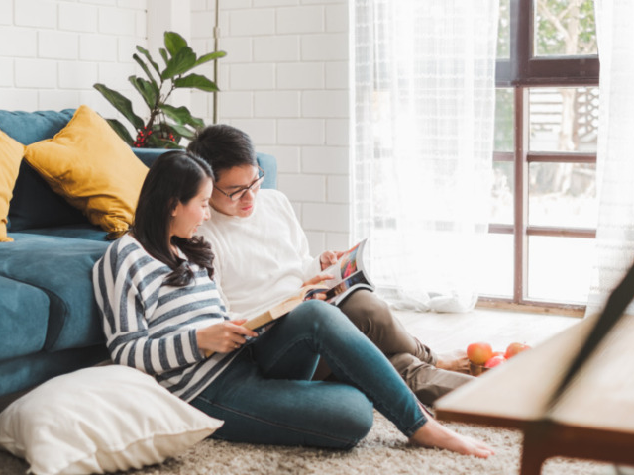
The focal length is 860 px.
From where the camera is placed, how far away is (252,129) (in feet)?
14.5

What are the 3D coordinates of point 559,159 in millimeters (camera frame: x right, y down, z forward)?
(1115, -358, 3957)

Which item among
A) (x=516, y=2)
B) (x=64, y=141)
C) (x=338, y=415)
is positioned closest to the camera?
(x=338, y=415)

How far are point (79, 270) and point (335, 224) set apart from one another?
2.14 m

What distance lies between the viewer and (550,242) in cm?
408

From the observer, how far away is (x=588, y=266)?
4.01 meters

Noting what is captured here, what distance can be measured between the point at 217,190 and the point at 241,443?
702 millimetres

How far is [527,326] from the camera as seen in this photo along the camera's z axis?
373cm

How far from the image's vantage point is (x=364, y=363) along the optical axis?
2.04m

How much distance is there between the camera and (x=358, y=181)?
4.14 meters

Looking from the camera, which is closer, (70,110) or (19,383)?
(19,383)

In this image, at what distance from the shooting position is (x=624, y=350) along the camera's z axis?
21.1 inches

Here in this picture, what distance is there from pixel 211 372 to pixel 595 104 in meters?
2.52

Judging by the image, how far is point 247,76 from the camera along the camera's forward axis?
14.4 ft

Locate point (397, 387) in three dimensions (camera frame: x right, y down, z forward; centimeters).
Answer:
(19, 36, 203)

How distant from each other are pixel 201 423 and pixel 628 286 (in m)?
1.79

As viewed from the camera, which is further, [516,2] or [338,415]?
[516,2]

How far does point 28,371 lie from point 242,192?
74cm

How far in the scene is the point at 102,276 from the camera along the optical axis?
2.17m

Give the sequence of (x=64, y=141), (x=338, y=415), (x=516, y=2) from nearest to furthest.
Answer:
(x=338, y=415), (x=64, y=141), (x=516, y=2)

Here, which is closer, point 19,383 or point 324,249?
point 19,383

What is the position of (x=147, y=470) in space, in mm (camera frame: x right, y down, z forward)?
(-395, 542, 1982)

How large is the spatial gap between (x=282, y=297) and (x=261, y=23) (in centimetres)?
230
